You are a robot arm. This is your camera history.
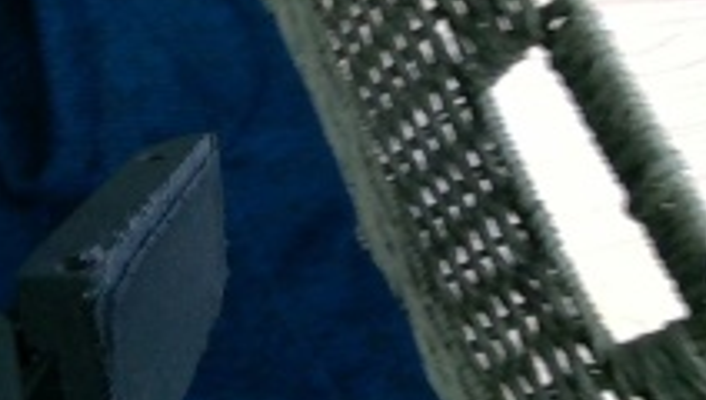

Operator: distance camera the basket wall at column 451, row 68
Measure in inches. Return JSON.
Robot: {"value_in": 9}
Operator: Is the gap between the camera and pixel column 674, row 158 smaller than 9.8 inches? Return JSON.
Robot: {"value": true}
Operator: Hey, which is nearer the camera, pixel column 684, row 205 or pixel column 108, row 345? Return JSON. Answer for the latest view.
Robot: {"value": "pixel column 108, row 345"}
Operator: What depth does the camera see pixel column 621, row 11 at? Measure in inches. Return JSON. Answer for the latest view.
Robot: {"value_in": 16}
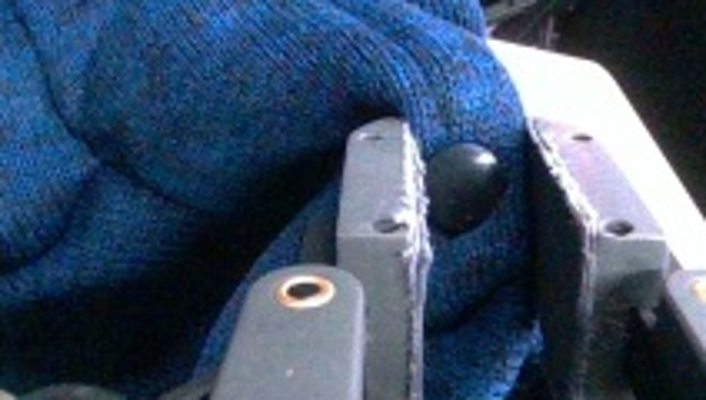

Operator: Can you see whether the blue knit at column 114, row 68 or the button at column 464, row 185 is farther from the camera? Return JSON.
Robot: {"value": "blue knit"}
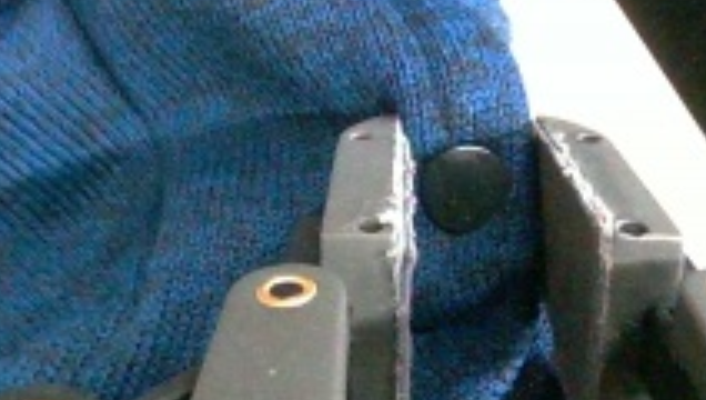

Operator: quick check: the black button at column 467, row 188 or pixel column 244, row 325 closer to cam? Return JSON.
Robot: {"value": "pixel column 244, row 325"}
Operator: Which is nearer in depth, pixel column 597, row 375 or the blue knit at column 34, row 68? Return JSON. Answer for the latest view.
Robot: {"value": "pixel column 597, row 375"}
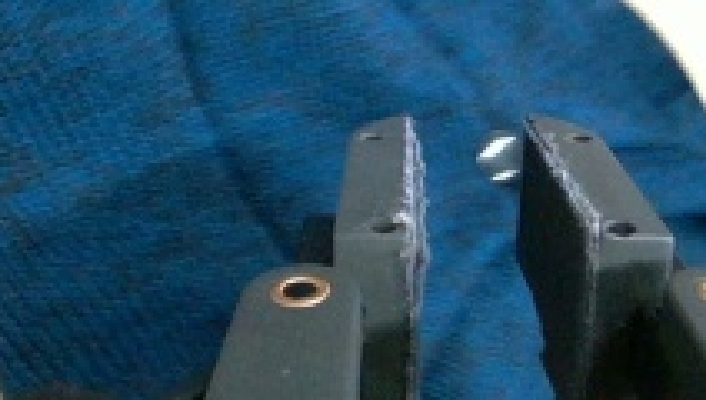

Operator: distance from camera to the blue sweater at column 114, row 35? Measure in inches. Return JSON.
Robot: {"value_in": 5}
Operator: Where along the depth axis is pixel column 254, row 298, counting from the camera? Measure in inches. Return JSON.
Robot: {"value_in": 3}
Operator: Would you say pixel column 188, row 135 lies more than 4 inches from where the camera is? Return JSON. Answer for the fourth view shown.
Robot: {"value": true}
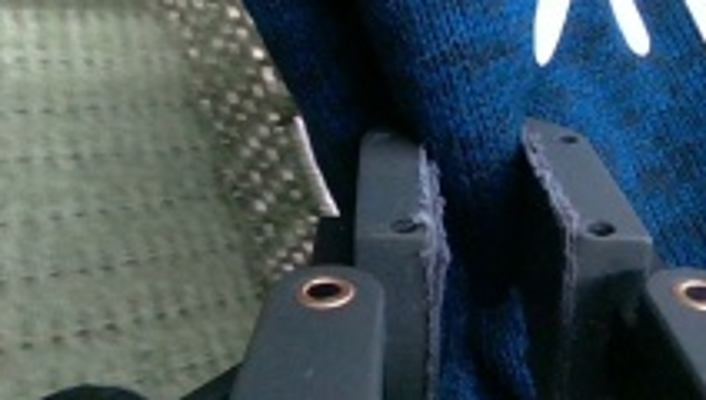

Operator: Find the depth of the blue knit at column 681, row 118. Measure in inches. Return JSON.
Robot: {"value_in": 5}
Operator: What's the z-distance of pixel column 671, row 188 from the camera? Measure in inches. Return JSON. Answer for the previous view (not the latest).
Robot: {"value_in": 8}
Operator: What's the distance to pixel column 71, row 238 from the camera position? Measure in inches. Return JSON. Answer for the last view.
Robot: {"value_in": 12}
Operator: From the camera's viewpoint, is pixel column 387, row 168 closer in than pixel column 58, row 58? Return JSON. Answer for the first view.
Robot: {"value": false}
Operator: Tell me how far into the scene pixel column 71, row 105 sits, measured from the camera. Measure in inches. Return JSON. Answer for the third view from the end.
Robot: {"value_in": 6}
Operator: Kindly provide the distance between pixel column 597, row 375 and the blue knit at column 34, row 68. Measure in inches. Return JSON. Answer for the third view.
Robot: {"value_in": 5}
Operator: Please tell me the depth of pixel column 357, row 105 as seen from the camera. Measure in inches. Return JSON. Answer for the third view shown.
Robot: {"value_in": 5}
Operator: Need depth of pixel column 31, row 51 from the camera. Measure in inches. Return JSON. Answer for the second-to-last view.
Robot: {"value_in": 5}
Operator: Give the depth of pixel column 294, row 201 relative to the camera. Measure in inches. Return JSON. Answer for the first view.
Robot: {"value_in": 9}
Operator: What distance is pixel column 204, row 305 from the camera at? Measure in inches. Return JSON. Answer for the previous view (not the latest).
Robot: {"value_in": 5}
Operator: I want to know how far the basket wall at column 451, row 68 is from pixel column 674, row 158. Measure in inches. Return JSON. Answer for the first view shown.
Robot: {"value_in": 3}
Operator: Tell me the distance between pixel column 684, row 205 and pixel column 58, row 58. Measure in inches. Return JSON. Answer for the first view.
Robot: {"value_in": 6}
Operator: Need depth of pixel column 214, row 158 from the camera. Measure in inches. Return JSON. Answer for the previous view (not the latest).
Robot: {"value_in": 5}
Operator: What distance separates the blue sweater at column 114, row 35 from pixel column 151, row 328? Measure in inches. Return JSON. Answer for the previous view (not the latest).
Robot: {"value_in": 2}
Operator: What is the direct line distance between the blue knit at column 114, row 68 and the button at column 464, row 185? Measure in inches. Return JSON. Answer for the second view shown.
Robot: {"value_in": 3}
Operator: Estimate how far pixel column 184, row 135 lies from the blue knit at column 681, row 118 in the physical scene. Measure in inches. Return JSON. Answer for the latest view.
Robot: {"value_in": 10}
